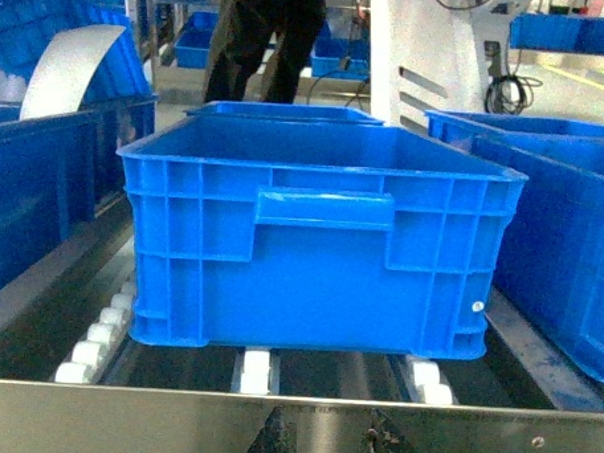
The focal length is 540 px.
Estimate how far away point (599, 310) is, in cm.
45.2
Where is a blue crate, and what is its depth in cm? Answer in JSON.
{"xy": [347, 237], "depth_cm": 42.2}
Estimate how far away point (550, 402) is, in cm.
39.4
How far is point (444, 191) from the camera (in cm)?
40.6
